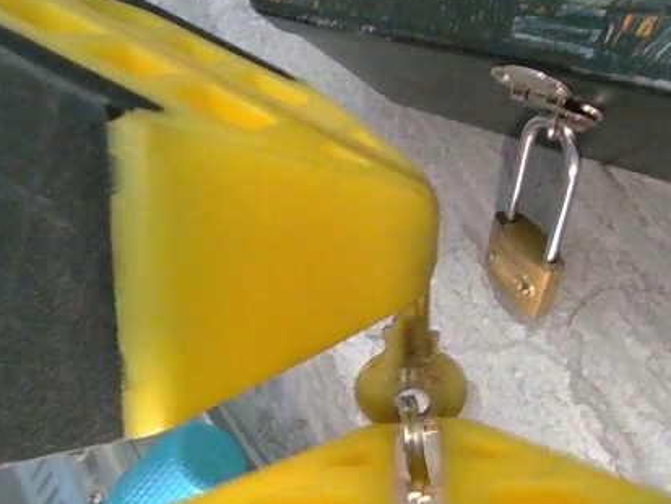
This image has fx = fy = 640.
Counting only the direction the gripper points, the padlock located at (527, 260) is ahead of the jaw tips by 112 mm.
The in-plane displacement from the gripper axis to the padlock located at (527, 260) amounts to 37 mm right and 31 mm down.
